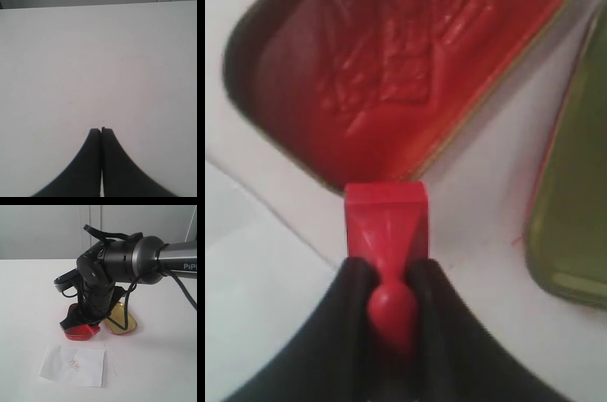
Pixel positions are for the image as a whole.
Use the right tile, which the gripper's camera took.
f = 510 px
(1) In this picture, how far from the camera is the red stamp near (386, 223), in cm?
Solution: 11.1 cm
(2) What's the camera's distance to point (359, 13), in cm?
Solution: 18.7 cm
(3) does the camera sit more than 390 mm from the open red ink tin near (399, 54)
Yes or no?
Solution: no
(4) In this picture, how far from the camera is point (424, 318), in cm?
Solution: 9.5 cm
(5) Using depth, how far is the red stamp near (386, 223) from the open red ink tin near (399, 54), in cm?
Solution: 10.0 cm
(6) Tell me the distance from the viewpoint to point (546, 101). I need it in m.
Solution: 0.208 m
